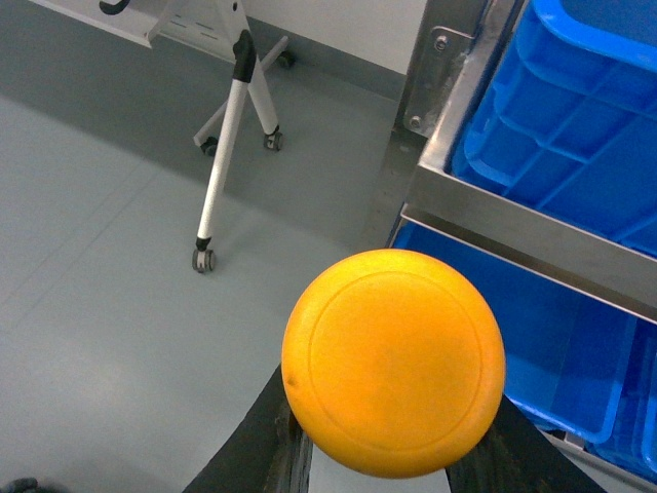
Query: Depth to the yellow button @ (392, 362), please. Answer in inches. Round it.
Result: 3 in
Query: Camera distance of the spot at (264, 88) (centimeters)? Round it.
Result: 109 cm
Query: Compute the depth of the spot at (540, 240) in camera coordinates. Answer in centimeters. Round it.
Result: 35 cm
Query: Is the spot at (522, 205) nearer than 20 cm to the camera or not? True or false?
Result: false
